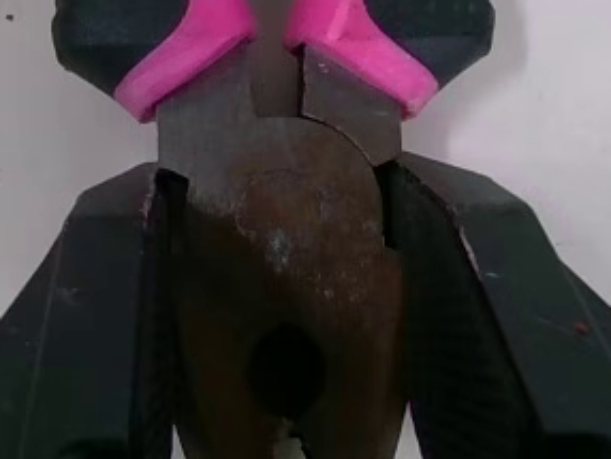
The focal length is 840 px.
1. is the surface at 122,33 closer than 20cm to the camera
yes
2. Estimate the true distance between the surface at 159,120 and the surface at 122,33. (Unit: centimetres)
about 1.0cm
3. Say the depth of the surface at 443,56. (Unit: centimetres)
about 9.4cm
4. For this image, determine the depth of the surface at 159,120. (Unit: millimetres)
about 90mm
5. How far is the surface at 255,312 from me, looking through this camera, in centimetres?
about 8.8cm
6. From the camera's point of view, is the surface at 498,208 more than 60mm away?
yes
